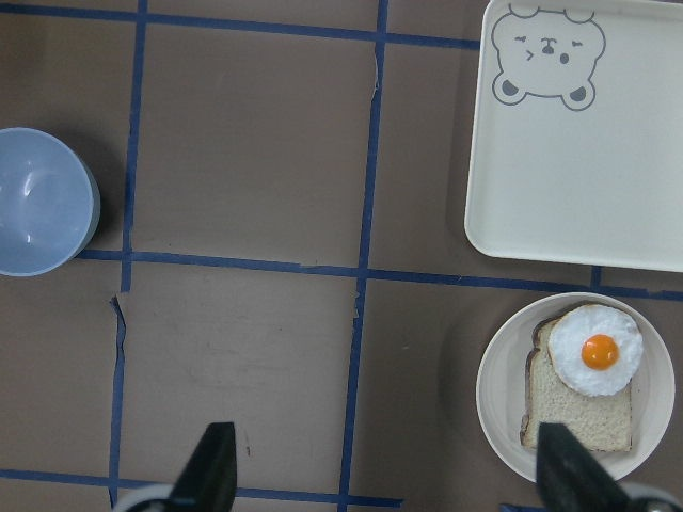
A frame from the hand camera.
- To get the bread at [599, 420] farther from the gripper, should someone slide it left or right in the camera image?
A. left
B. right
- B.
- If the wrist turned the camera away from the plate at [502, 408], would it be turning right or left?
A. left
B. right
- A.
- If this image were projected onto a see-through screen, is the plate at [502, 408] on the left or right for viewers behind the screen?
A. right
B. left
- B.
